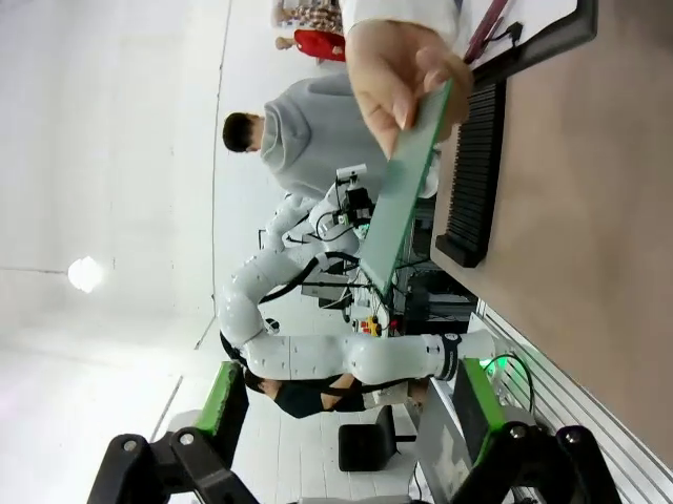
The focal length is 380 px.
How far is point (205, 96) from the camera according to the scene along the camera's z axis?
442.0 centimetres

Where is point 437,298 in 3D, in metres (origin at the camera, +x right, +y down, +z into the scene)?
(0.616, 0.240, 2.266)

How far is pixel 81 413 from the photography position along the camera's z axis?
9.873 ft

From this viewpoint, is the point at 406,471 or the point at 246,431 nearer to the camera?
the point at 406,471

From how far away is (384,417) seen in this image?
9.705 feet

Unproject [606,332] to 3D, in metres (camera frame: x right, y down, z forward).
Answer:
(0.342, 0.093, 0.391)

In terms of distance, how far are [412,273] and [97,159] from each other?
4678 mm

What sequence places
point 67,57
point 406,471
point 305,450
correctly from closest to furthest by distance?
point 406,471, point 305,450, point 67,57

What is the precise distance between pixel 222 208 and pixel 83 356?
2.733 metres

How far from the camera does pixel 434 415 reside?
1.173m

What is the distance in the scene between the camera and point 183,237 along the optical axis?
5.059m

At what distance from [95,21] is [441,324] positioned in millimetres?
5605

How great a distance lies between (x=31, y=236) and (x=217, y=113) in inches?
138.65

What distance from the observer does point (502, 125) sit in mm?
672

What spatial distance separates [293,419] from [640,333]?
3.717 metres

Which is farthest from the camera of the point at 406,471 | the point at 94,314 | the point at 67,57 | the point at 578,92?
the point at 94,314

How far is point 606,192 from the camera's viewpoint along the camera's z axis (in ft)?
1.318

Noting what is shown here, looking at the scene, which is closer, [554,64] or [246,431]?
[554,64]

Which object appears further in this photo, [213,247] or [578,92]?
[213,247]

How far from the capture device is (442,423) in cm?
110.4

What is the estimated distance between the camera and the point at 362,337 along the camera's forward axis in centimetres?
92.7

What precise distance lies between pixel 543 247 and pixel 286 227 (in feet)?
5.370

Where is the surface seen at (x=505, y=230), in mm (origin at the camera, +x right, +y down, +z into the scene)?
(318, -56, 671)
